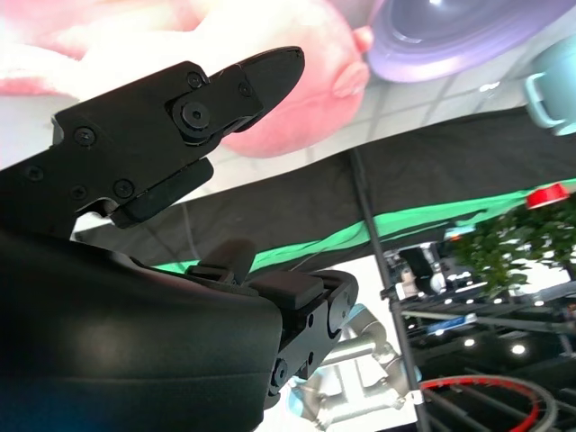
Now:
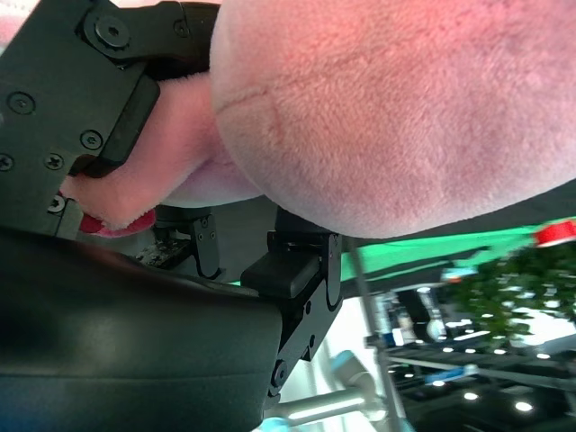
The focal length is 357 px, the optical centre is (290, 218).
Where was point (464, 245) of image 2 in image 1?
[464, 209]
